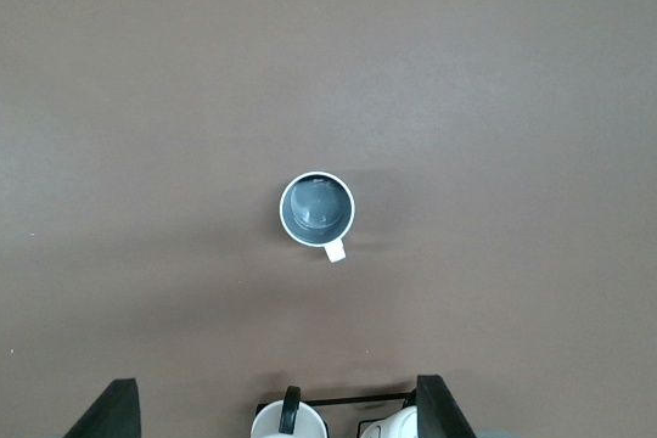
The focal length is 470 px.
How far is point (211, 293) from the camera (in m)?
0.632
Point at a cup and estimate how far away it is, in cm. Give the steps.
Location: (315, 205)
Endpoints: (280, 206), (352, 222)
Size in the image = √((352 − 280)² + (222 − 206)²) = 74 px
Actual size ≈ 9.1 cm
Depth = focal length × actual size / size in the image = 470 × 9.1 / 74 = 57.8 cm
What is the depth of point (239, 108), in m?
0.600
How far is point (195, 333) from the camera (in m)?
0.640
